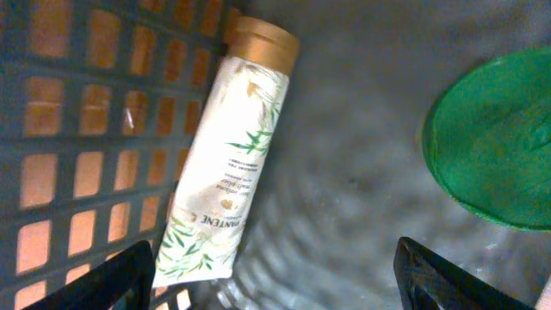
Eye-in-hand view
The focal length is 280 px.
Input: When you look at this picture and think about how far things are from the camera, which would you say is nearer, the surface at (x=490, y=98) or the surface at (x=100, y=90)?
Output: the surface at (x=490, y=98)
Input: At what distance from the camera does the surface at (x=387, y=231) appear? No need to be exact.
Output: 20 centimeters
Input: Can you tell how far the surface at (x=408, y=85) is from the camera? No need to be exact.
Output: 18 centimeters
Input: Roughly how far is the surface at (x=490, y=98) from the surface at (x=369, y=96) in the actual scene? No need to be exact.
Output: 10 centimeters
